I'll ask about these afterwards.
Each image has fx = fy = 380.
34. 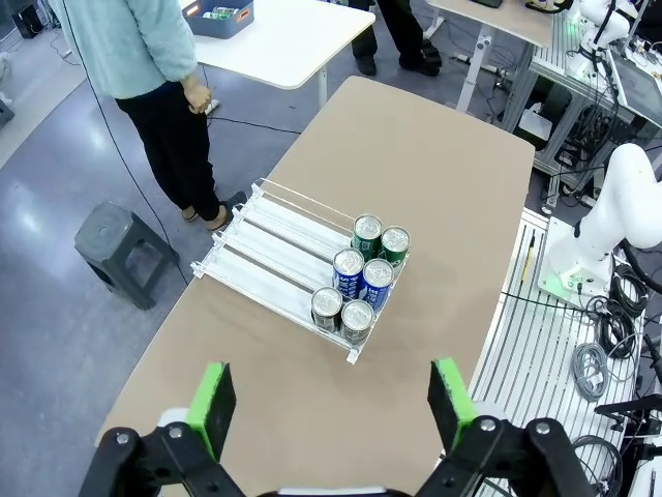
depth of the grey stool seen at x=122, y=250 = 1.36 m
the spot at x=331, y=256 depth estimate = 0.77 m
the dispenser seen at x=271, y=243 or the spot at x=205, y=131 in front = The dispenser seen at x=271, y=243
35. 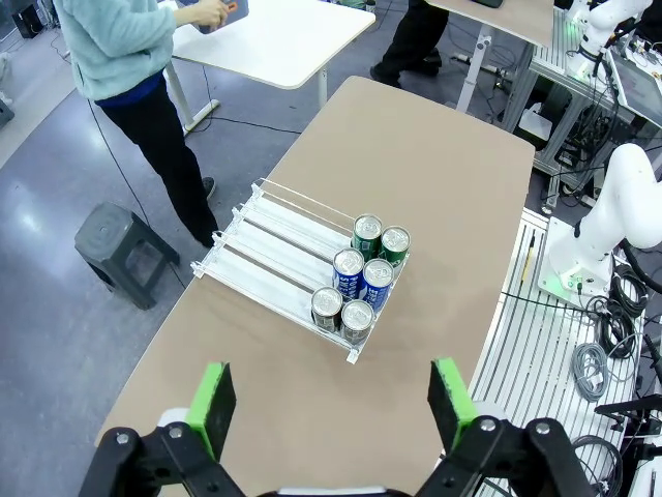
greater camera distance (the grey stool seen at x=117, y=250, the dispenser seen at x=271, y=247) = The grey stool
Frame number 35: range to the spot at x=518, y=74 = 2.12 m
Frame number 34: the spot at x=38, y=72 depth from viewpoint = 2.71 m
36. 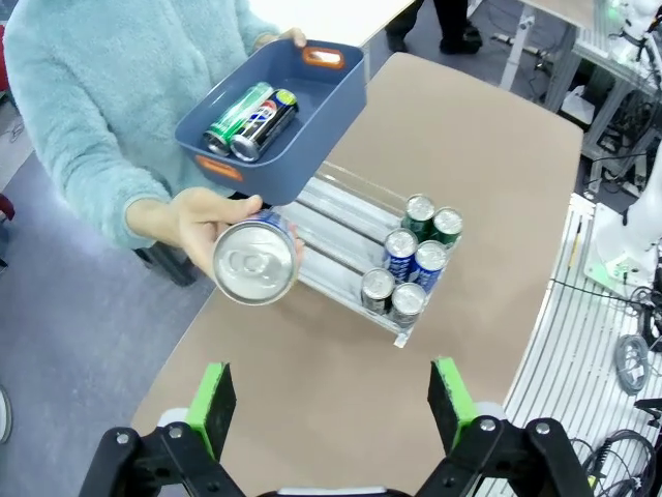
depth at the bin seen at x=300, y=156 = 0.46 m
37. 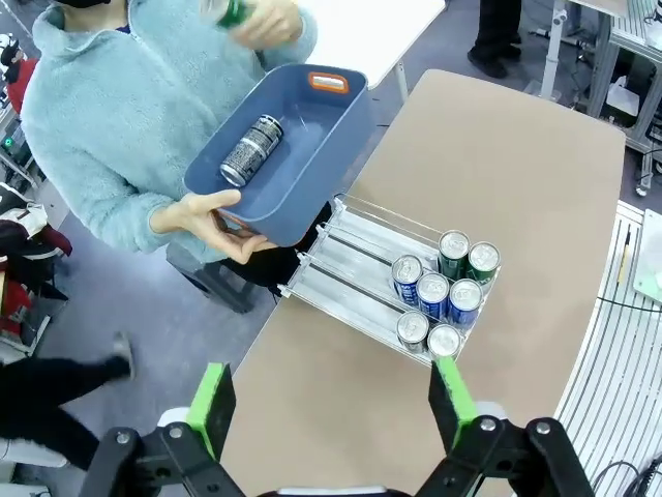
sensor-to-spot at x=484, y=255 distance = 0.57 m
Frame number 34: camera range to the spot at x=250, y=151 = 2.12 m
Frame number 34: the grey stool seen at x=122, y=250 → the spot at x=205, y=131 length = 0.59 m
